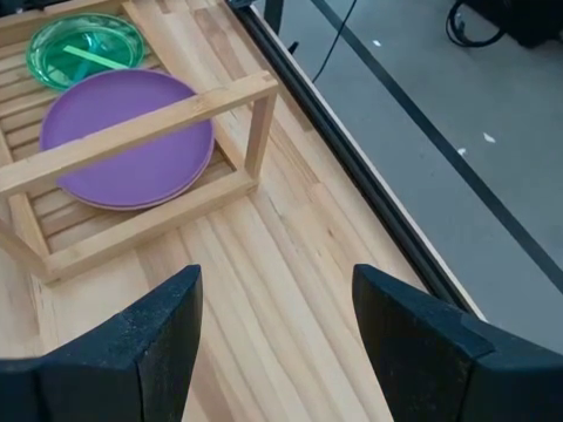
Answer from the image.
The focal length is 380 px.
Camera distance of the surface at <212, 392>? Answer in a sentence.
Seen from the camera, the surface at <212, 392> lies at a depth of 35.2 centimeters.

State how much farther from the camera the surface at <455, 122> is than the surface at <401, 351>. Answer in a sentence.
The additional distance from the camera to the surface at <455, 122>, beyond the surface at <401, 351>, is 182.0 centimeters.

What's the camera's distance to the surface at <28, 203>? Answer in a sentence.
The camera sees the surface at <28, 203> at a depth of 39.6 centimeters.

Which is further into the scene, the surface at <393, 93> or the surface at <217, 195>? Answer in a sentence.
Given the surface at <393, 93> and the surface at <217, 195>, the farther one from the lens is the surface at <393, 93>.

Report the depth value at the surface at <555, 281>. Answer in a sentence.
Looking through the camera, the surface at <555, 281> is about 156.0 centimeters away.

